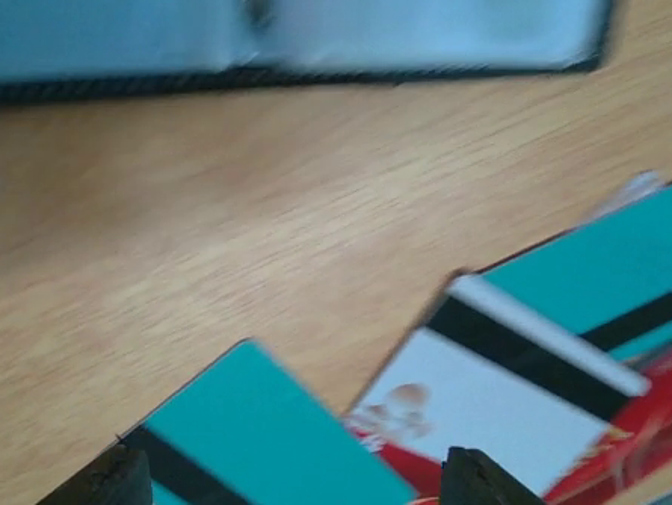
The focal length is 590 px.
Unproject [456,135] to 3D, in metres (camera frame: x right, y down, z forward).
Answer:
(0.027, -0.027, 0.139)

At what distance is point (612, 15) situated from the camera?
0.14 meters

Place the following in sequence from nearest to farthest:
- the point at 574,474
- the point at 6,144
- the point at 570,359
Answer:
the point at 6,144 < the point at 570,359 < the point at 574,474

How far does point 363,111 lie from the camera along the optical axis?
0.13 meters

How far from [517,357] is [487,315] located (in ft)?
0.07

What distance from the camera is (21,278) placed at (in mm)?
121

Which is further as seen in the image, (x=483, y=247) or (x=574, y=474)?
(x=574, y=474)

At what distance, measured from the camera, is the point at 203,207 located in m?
0.13

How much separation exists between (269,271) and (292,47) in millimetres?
53

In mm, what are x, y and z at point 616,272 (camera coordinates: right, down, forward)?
(78, 6, 171)

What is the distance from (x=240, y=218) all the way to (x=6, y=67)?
54 millimetres

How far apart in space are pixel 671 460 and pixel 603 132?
13.8cm

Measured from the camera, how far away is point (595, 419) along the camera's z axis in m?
0.20

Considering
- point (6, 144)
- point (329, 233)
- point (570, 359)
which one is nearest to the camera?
point (6, 144)

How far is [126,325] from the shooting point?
0.438 ft

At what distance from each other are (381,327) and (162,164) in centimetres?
7.0

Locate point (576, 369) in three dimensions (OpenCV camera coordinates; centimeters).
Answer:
(7.2, 3.5, 18.2)

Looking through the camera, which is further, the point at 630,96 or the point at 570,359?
the point at 570,359

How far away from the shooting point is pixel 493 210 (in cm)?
15.1

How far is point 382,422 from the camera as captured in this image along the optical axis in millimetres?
170

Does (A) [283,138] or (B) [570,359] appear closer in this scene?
(A) [283,138]

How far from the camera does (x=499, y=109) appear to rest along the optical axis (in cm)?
13.9

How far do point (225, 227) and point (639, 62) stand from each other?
0.10 m
